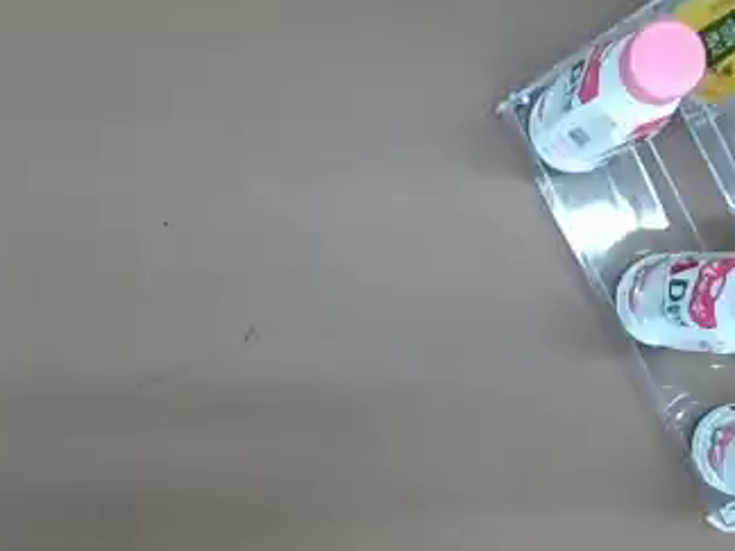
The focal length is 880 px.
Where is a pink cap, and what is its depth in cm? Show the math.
Position in the image: (663, 57)
Endpoints: (631, 93), (693, 31)
Span in the image = sqrt((693 - 631)**2 + (93 - 31)**2) = 88 px
Real span ~ 4.2 cm
Depth = focal length * real span / span in the image = 880 * 4.2 / 88 = 42.0 cm
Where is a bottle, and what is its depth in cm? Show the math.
Position in the image: (720, 304)
Endpoints: (721, 255), (721, 352)
Span in the image = 352 - 255 = 97 px
Real span ~ 5.5 cm
Depth = focal length * real span / span in the image = 880 * 5.5 / 97 = 49.9 cm
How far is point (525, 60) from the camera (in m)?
0.629
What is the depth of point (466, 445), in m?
0.648
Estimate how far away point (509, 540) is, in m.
0.653
